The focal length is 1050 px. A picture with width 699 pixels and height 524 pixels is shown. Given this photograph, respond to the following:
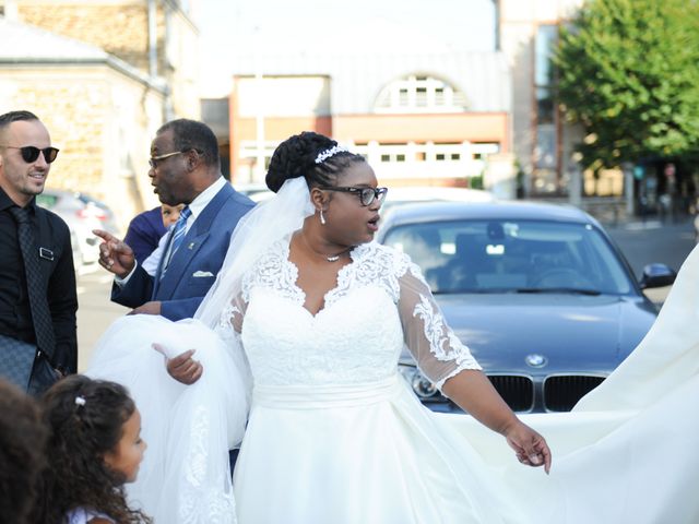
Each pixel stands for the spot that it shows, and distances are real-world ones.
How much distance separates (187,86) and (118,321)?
4557cm

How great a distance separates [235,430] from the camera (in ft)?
12.1

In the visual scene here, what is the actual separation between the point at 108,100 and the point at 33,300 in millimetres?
29325

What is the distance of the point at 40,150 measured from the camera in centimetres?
406

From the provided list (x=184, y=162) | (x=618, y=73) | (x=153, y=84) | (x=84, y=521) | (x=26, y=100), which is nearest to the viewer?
(x=84, y=521)

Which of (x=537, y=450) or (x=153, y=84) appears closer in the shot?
(x=537, y=450)

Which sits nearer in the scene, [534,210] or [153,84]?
[534,210]

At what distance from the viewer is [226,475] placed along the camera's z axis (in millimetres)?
3473

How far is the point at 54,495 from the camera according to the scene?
2.51m

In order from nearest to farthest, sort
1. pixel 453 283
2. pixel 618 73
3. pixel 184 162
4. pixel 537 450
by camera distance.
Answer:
pixel 537 450 < pixel 184 162 < pixel 453 283 < pixel 618 73

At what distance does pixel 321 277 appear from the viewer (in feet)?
11.7

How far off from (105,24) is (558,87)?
1095 inches

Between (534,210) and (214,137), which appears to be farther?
(534,210)

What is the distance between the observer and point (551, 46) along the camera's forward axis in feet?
203

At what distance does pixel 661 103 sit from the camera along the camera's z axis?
2095 inches

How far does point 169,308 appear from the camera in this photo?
4008 millimetres

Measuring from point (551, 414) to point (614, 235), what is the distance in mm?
35755

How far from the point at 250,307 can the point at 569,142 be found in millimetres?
61154

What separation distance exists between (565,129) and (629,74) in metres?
8.69

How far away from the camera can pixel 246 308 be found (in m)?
3.67

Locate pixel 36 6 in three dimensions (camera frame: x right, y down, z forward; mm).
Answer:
(-12653, -10356, 42469)

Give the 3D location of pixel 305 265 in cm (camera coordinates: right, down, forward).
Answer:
(-15, 1, 361)

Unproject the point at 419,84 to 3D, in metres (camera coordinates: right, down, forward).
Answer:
(4.00, -10.09, 59.69)
